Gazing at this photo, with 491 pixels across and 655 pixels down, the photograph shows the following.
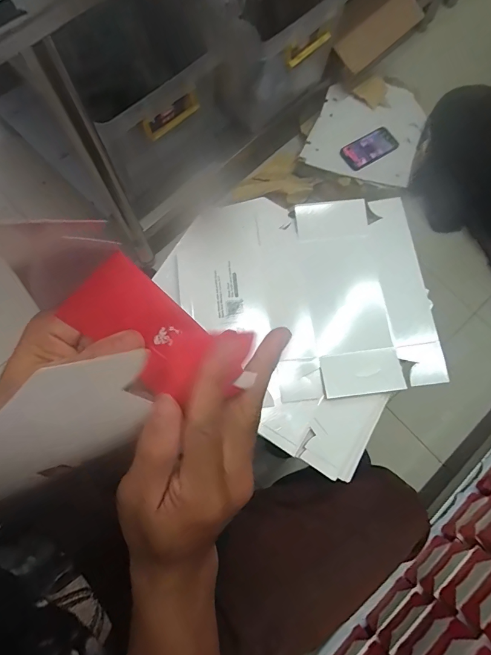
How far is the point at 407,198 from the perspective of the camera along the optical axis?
3.920ft

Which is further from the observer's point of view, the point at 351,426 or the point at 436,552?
the point at 436,552

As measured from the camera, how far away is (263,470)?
495 millimetres

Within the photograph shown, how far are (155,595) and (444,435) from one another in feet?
3.259

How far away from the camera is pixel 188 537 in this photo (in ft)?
0.695

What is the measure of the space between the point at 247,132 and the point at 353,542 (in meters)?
0.981

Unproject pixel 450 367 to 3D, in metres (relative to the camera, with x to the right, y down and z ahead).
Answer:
(0.585, 0.115, 1.083)

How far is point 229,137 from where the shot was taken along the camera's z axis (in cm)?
102.2

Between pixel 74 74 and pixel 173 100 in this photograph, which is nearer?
pixel 173 100

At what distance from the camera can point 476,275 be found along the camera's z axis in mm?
1138

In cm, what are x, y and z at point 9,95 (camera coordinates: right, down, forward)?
(-63.3, -62.3, 102.1)

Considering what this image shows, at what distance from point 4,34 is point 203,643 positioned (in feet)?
1.871

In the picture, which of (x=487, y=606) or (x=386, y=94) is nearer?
(x=487, y=606)

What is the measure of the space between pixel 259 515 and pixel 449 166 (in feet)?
3.603

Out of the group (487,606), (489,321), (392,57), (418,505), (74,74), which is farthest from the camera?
(392,57)

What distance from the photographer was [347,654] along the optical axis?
28.15 inches

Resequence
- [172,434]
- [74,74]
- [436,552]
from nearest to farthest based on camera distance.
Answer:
1. [172,434]
2. [436,552]
3. [74,74]

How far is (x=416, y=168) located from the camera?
3.695ft

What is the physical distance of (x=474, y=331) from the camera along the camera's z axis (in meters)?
1.099

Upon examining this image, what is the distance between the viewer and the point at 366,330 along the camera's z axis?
552 mm

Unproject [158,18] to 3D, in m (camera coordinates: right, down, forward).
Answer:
(-0.193, -0.681, 0.838)

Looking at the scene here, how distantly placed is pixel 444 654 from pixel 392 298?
533 mm

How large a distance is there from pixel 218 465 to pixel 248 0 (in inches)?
44.76
